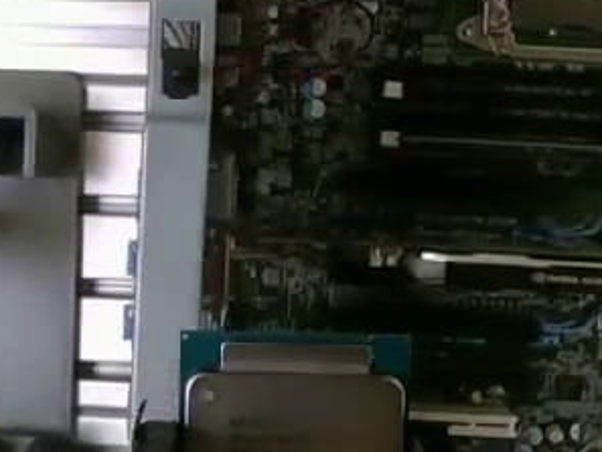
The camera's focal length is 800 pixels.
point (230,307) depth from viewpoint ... 14.0 in
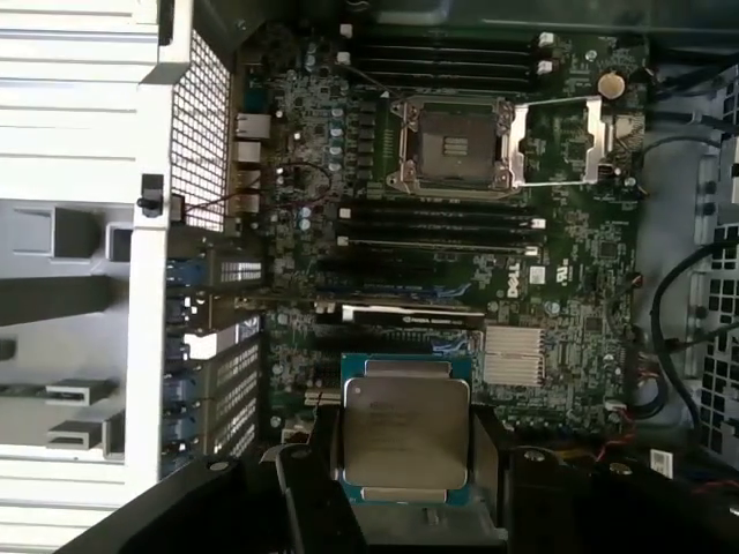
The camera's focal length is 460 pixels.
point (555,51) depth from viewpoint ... 13.7 in
